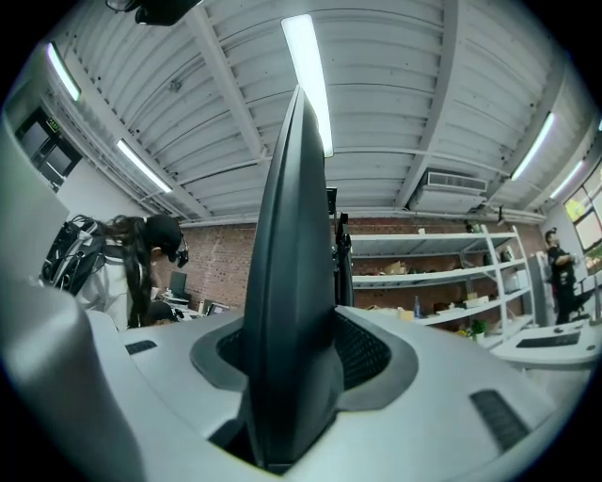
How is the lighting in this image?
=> The room is brightly lit by long white ceiling lights, some of which look overexposed.
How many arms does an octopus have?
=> An octopus has eight arms.
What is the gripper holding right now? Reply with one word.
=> Nothing
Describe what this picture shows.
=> A fisheye view of a workshop with a tall dark pointed part rising from a pale grey surface in front, white shelves along a brick wall, and a person on each side of the room.
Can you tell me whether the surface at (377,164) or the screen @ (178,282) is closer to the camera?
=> The surface at (377,164).
